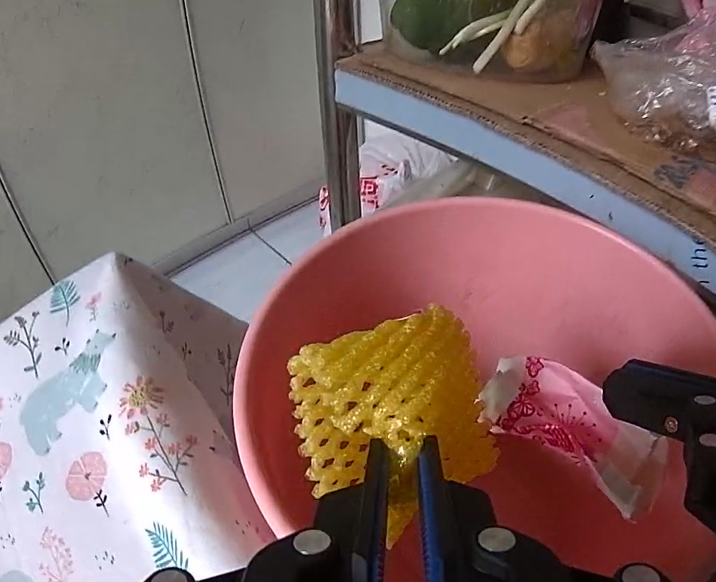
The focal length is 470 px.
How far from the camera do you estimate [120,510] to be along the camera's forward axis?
5.75 inches

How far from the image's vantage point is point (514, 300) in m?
0.281

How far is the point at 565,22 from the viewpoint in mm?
297

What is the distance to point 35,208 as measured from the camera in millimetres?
673

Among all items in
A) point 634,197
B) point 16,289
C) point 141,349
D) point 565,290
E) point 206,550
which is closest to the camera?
point 206,550

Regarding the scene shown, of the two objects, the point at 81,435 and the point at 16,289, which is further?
the point at 16,289

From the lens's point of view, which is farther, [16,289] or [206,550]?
[16,289]

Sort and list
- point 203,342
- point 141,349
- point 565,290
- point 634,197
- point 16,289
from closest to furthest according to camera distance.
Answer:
1. point 141,349
2. point 634,197
3. point 565,290
4. point 203,342
5. point 16,289

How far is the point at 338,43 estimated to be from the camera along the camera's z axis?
1.305ft

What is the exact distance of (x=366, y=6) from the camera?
0.388 meters

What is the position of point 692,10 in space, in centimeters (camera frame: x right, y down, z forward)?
(33.8, -31.2, 33.0)

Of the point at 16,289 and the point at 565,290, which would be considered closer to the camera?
the point at 565,290

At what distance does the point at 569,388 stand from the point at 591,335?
101mm

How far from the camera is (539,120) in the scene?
10.98 inches

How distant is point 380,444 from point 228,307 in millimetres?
843

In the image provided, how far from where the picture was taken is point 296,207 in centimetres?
110.7

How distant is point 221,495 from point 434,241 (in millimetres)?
176

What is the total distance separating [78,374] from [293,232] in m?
0.885

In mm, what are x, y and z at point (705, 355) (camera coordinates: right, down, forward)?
(168, 28, 179)

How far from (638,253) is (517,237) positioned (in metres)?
0.071

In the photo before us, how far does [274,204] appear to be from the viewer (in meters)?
1.054

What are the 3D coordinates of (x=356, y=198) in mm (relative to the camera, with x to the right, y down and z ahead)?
(-3, -106, 527)
